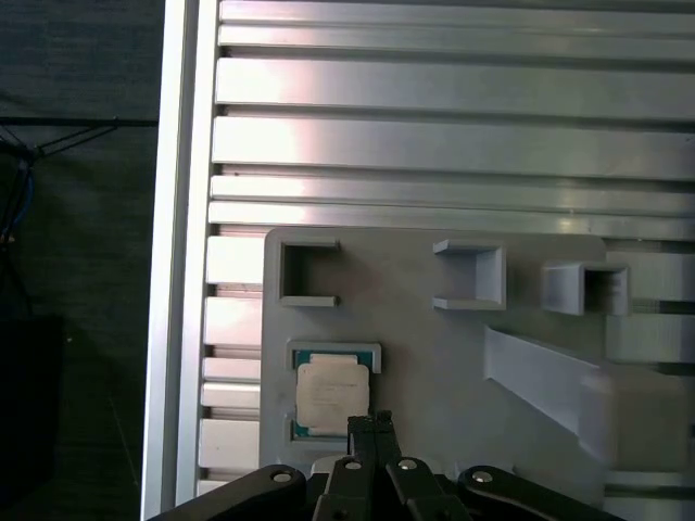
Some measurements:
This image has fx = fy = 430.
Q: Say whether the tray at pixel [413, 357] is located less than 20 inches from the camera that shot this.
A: Yes
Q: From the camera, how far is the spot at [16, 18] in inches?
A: The depth is 47.3 inches.
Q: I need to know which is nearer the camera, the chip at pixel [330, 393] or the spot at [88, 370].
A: The chip at pixel [330, 393] sits closer.
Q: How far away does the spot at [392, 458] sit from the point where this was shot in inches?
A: The camera is 4.6 inches from the spot at [392, 458].
